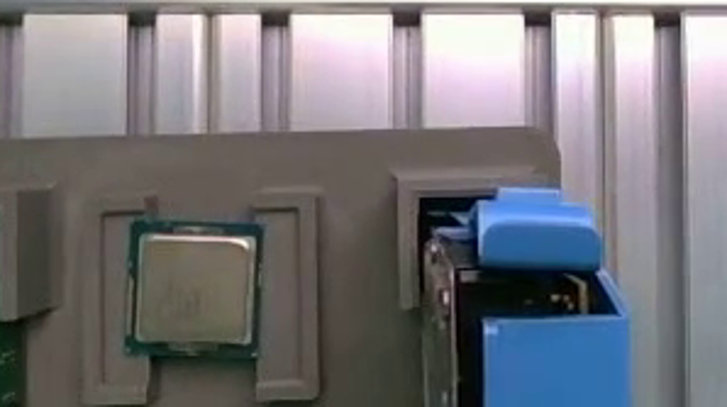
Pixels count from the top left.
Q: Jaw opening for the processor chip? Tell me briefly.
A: I'd put it at 35 millimeters.
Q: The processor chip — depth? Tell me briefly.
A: I'd say 264 millimeters.
